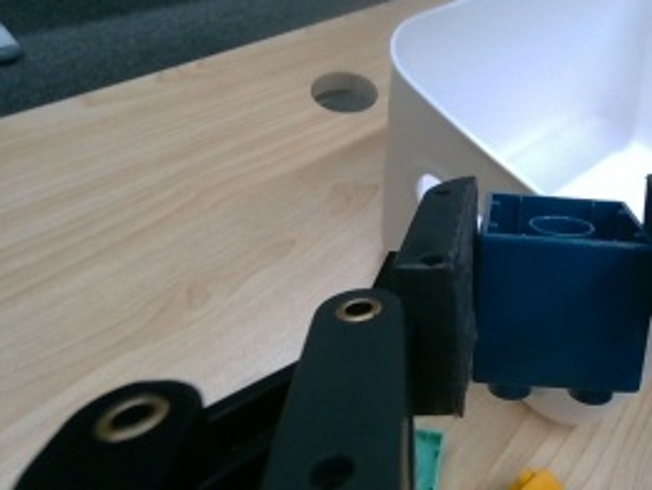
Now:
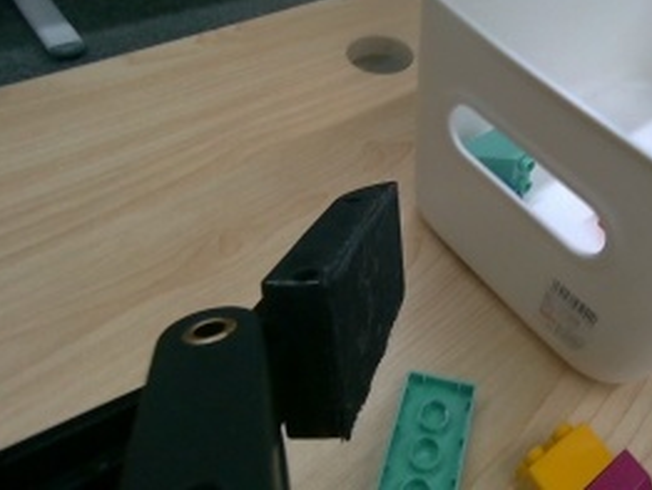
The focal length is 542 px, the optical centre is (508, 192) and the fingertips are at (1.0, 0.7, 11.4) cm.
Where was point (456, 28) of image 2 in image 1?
[419, 105]
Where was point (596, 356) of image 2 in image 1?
[554, 398]
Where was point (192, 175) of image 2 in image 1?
[157, 224]
